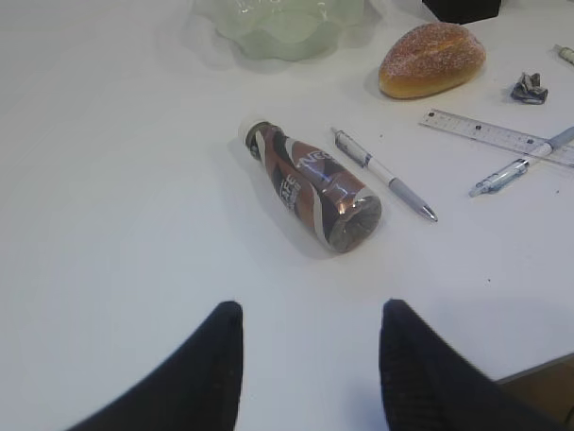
For the gripper to line up with the bread at (437, 57), what vertical move in the gripper's own frame is needed (cm)?
4.9 cm up.

Work out how far left or right the bread at (437, 57) is from the claw. Report lengths in cm.
12.9 cm right.

How far ahead, along the approach direction, is the bread at (437, 57) from the gripper fingers (cm)?
Roughly 38.9 cm.

Figure out whether the white cap at (250, 120) lies left or right of the hand.
Left.

